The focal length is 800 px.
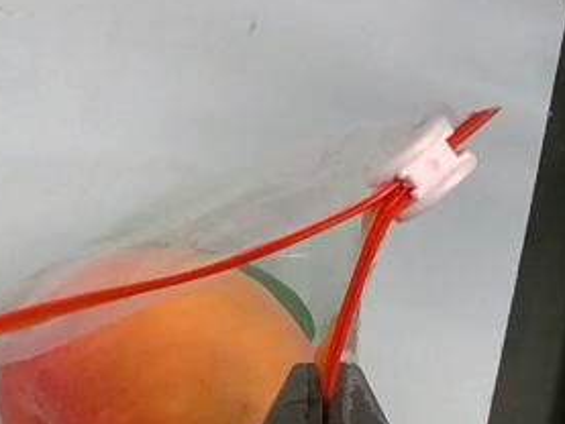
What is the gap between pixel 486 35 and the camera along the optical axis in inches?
17.26

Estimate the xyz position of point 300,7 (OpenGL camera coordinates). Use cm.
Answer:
(1.1, 10.9, -44.0)

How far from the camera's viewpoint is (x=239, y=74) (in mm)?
424

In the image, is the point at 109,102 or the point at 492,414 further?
the point at 109,102

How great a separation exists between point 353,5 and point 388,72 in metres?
0.04

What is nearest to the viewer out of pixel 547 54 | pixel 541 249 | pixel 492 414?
pixel 492 414

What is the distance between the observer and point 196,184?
403 mm

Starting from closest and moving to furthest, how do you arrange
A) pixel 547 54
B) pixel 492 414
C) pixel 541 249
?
pixel 492 414, pixel 541 249, pixel 547 54

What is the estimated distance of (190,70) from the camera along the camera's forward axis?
16.70 inches

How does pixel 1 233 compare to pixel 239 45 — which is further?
pixel 239 45

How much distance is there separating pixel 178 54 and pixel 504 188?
183mm

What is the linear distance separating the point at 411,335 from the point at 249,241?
0.09 metres

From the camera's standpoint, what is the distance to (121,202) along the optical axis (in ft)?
1.31

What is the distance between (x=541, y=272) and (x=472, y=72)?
11.4 centimetres

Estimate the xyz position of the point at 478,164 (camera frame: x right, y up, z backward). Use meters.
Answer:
(0.102, 0.025, -0.413)

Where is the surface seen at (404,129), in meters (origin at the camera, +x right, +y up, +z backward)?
(0.064, 0.042, -0.418)

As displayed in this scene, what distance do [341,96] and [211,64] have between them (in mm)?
70

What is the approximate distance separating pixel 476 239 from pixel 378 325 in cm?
6.8

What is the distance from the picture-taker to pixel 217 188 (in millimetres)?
402

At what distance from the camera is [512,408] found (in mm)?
372

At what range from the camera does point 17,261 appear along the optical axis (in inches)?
15.20

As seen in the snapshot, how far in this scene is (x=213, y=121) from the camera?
41.5cm
